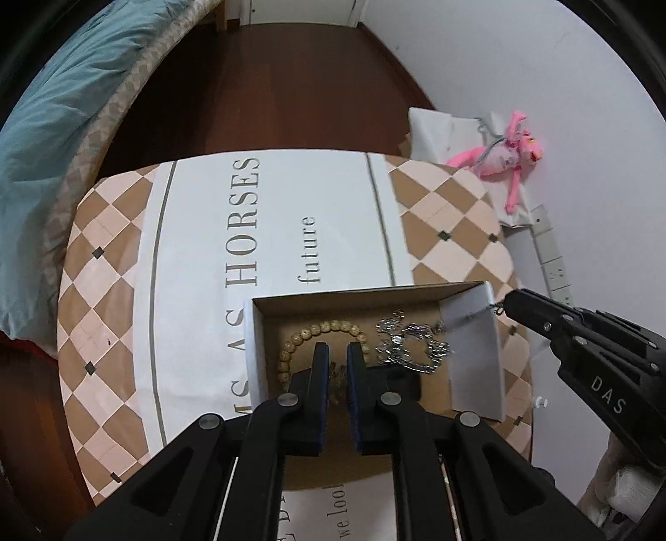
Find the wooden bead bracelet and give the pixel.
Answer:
(319, 329)

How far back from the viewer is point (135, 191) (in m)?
0.210

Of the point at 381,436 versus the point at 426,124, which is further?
the point at 426,124

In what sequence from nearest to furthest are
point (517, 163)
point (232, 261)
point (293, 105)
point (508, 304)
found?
point (508, 304)
point (232, 261)
point (517, 163)
point (293, 105)

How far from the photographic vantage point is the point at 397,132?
95.1cm

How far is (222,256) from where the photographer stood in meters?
0.215

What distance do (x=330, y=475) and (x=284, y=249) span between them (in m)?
0.187

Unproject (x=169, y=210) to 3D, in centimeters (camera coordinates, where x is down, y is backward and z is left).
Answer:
(-7.4, -21.4, 16.8)

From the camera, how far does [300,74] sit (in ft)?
3.140

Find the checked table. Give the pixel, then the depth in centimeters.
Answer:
[450, 233], 27.2 centimeters

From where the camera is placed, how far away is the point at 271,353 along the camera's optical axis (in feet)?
0.654

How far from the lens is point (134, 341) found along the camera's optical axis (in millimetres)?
176

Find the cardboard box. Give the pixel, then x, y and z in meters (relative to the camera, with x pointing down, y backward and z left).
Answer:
(470, 358), at (0.067, -0.198, -0.122)

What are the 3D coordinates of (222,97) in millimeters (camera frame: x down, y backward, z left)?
(-826, -829, 494)

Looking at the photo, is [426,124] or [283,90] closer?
[426,124]

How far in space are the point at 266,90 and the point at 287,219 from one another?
1070 mm

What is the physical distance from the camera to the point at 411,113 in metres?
0.716

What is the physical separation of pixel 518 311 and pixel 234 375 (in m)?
0.215

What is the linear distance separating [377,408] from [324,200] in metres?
0.215

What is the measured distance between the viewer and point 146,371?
172 mm
